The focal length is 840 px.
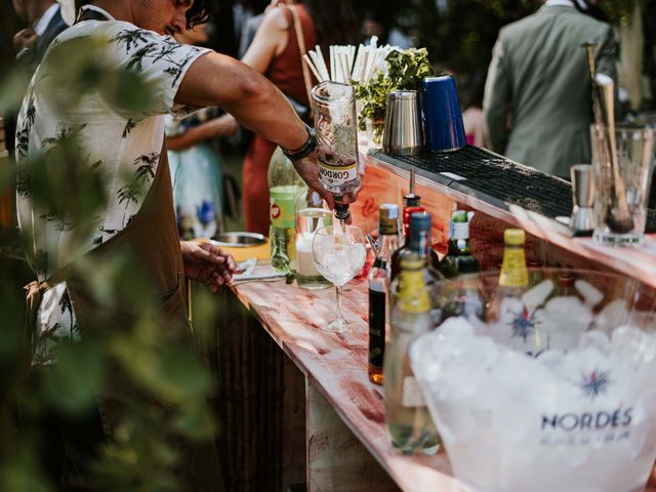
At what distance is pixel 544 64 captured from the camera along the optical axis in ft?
13.5

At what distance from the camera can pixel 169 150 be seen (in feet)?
15.5

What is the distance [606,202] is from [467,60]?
328 inches

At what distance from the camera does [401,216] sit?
2.71 meters

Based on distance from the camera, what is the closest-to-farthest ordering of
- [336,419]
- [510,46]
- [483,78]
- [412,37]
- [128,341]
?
[128,341], [336,419], [510,46], [483,78], [412,37]

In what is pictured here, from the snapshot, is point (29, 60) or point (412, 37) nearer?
point (29, 60)

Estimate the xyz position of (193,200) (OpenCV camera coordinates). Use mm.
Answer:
(-747, -253, 4660)

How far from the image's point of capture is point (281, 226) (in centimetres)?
274

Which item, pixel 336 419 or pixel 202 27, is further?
pixel 202 27

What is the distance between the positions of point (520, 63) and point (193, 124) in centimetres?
180

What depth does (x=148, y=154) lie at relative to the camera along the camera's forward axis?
1957 millimetres

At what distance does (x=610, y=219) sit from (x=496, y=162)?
0.88 metres

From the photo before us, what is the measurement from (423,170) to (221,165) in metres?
2.75

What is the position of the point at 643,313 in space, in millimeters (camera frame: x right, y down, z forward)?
(510, 109, 1361)

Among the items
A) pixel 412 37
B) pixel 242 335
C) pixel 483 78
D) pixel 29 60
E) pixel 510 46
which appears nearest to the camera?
pixel 29 60

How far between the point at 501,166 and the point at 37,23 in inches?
103

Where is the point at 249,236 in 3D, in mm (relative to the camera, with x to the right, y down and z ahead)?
(-299, -37, 3211)

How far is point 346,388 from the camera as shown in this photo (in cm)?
175

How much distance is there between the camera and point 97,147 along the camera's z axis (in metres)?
0.85

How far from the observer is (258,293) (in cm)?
253

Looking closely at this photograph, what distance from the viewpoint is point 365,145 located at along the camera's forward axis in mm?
2766

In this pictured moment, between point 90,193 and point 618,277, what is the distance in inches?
39.7

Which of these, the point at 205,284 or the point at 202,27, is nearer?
the point at 205,284
